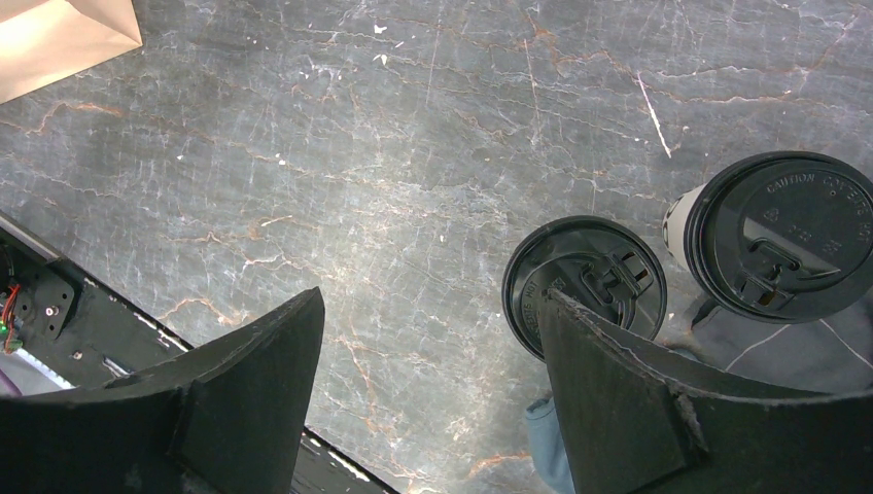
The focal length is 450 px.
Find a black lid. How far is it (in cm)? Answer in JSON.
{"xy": [583, 256], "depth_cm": 23.8}
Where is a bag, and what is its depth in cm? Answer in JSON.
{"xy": [62, 35], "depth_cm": 38.7}
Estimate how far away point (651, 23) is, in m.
0.329
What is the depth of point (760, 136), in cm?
32.0
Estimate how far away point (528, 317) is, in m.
0.252
